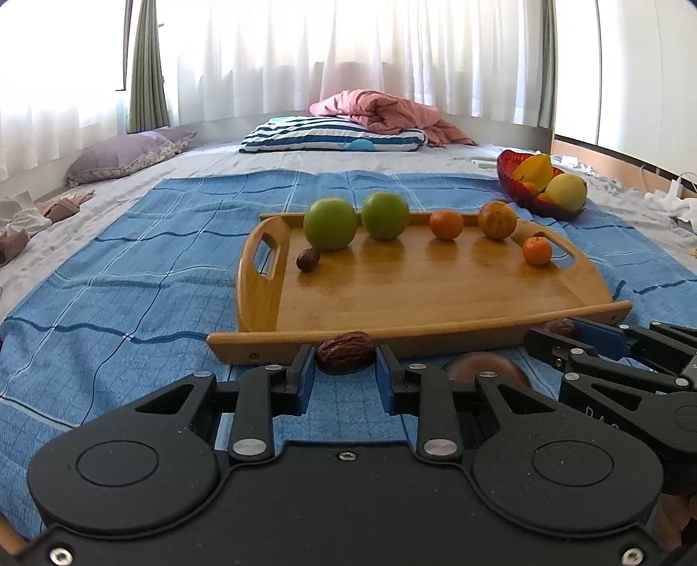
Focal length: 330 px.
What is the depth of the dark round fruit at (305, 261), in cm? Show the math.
Real size ≈ 2.6 cm
Edges: (299, 269), (317, 250)
Size in pixels = √((317 - 299)² + (269 - 250)²) = 26 px
Distance from the camera = focal length · real size / size in pixels = 330 · 2.6 / 26 = 33.0 cm
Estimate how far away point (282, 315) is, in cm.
25.8
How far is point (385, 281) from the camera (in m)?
0.306
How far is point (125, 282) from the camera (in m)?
0.300
